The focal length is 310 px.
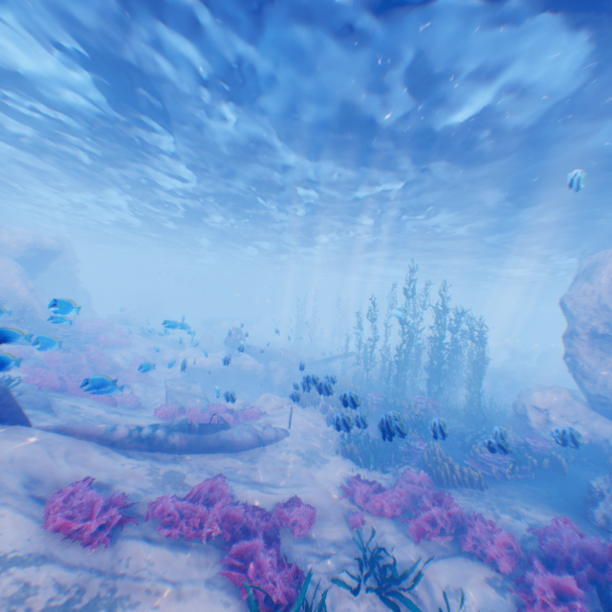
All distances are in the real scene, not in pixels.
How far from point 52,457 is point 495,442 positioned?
35.1ft

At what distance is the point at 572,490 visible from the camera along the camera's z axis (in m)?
9.13

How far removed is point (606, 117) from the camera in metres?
9.88

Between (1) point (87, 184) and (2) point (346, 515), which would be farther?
(1) point (87, 184)

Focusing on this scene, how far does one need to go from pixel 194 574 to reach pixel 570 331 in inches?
637

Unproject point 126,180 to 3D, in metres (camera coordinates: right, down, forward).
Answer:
(-12.08, -8.47, 20.61)

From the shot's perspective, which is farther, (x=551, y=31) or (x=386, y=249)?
(x=386, y=249)

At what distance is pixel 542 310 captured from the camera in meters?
71.6

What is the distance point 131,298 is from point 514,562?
56219mm

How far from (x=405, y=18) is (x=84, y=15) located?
8701mm

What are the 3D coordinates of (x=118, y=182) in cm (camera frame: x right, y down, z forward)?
(-1299, -856, 2116)

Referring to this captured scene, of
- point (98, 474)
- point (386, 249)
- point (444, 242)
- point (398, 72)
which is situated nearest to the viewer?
point (98, 474)

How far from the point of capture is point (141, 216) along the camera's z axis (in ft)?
98.0

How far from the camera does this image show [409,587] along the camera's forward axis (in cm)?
605

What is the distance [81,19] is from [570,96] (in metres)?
14.4

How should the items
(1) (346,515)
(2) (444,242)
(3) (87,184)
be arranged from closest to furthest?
1. (1) (346,515)
2. (3) (87,184)
3. (2) (444,242)

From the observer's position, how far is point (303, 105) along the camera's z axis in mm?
11078

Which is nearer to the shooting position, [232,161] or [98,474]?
[98,474]

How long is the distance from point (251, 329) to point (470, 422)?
35704mm

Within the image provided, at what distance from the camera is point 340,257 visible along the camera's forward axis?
3819 centimetres

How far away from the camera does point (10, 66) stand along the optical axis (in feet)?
35.7

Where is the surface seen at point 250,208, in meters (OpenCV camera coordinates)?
(-4.29, -7.45, 23.48)

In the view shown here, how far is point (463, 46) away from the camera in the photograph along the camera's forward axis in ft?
26.3
